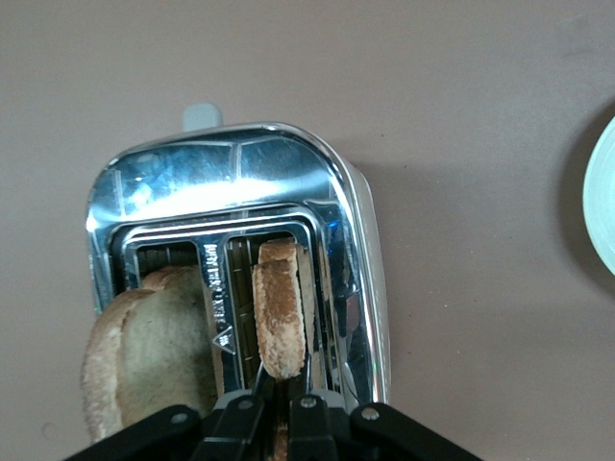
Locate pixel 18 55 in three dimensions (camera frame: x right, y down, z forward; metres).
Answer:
(-0.323, -0.198, 0.410)

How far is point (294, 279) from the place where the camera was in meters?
0.161

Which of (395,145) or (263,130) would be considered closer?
(263,130)

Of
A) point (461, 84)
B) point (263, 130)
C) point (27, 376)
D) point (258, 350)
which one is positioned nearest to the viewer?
point (263, 130)

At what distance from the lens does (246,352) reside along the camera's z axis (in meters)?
0.194

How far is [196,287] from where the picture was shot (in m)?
0.200

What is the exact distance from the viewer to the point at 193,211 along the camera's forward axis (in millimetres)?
186

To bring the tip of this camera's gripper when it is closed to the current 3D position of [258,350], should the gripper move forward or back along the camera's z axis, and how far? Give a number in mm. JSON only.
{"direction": "forward", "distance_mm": 35}

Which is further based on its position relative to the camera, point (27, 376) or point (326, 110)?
point (27, 376)

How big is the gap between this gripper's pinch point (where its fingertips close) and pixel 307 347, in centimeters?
1.6

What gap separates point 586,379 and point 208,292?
34.0 cm

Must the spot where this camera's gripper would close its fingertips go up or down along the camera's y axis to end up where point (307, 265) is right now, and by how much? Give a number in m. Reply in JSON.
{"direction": "up", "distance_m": 0.047}

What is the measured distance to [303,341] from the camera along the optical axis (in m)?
0.149

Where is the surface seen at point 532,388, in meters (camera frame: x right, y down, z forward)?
(0.202, 0.140, 0.335)

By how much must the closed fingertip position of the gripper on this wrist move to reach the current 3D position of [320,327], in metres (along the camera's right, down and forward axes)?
(0.015, -0.017, 0.016)

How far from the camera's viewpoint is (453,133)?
0.329 meters

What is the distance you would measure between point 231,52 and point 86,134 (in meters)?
0.185

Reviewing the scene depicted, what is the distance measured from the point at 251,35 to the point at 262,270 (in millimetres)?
288

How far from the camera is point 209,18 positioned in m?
0.364

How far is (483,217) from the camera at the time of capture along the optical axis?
13.01 inches

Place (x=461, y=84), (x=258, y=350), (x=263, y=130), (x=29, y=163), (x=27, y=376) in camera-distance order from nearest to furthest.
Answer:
(x=263, y=130)
(x=258, y=350)
(x=461, y=84)
(x=29, y=163)
(x=27, y=376)

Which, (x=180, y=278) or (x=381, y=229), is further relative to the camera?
(x=381, y=229)

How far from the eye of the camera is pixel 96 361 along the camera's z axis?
0.156 metres

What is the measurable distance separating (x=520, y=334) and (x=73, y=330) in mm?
475

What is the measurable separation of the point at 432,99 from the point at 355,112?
0.229ft

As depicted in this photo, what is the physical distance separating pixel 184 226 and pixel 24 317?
0.390 metres

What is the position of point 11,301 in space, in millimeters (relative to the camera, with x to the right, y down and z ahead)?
(-359, 80, 442)
